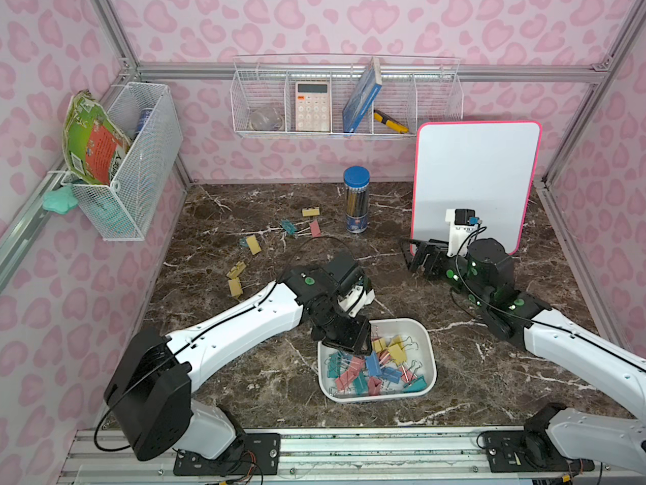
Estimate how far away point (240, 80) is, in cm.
95.9
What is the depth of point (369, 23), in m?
0.904
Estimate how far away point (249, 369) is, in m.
0.863
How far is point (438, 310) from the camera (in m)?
0.944
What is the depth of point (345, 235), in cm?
109.2
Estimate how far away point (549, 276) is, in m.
1.006
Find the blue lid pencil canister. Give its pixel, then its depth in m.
(357, 178), 0.966 m
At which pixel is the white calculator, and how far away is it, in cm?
(313, 96), 96.0 cm
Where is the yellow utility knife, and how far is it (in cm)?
(395, 125), 98.5 cm
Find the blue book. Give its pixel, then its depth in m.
(369, 87), 0.878 m
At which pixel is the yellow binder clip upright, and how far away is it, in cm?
(252, 241), 104.5 cm
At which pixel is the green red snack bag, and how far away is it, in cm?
(92, 138), 74.5 cm
